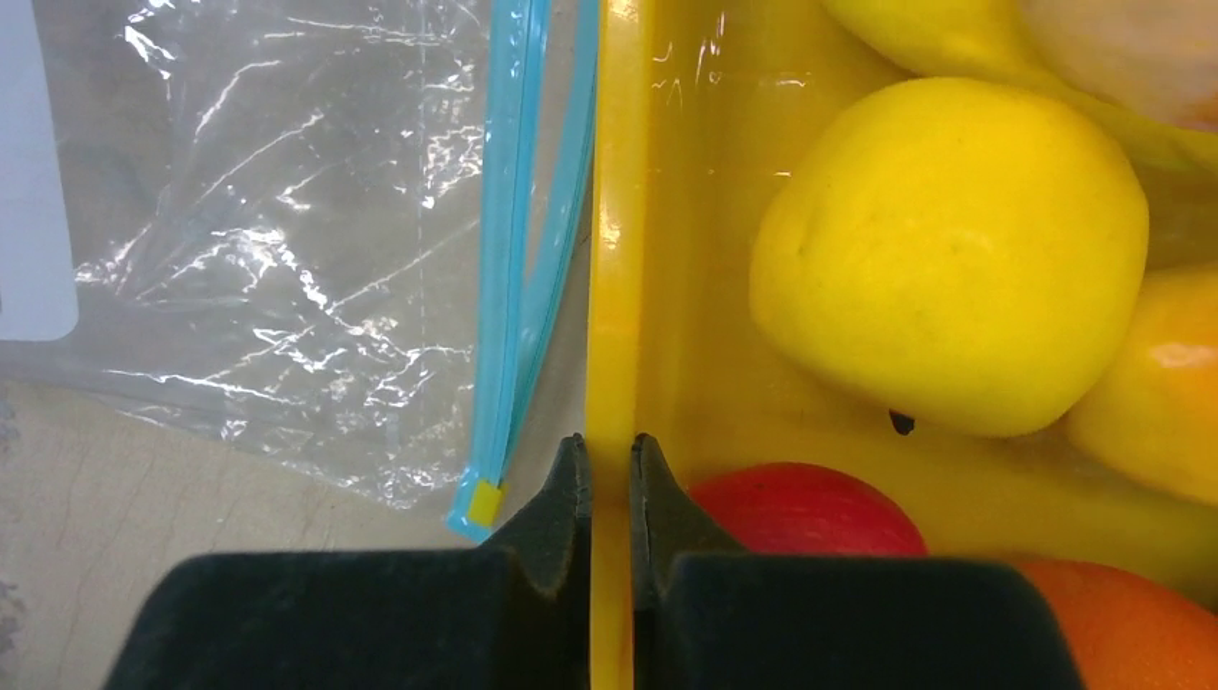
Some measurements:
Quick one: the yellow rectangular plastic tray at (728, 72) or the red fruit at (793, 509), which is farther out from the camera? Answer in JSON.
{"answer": "yellow rectangular plastic tray"}
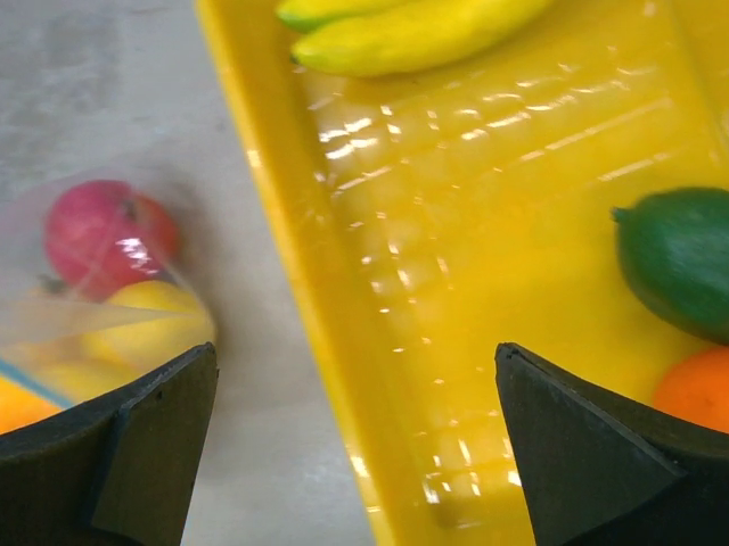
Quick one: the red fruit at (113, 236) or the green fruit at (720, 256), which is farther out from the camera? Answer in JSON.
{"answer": "red fruit"}
